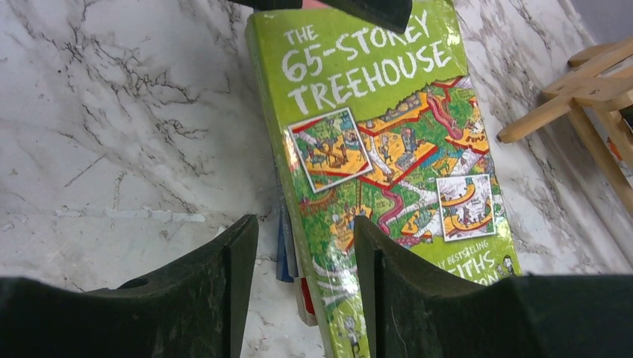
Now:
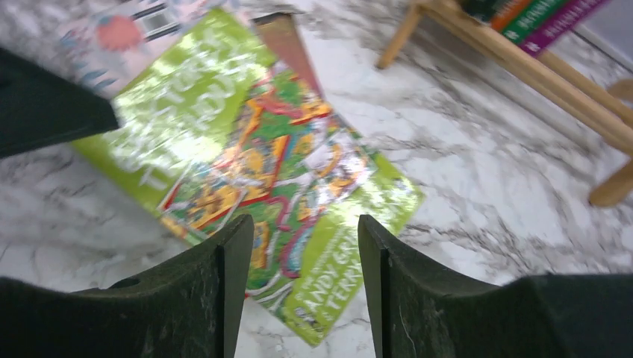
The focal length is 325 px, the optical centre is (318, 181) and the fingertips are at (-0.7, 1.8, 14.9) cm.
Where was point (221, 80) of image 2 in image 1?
[410, 59]
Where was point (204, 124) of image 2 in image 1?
[374, 85]
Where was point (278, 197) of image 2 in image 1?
[396, 196]
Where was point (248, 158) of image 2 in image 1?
[391, 141]
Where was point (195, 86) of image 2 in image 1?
[385, 49]
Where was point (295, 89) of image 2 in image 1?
[468, 112]
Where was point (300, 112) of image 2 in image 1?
[459, 134]
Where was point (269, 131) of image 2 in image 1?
[422, 131]
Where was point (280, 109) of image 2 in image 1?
[443, 119]
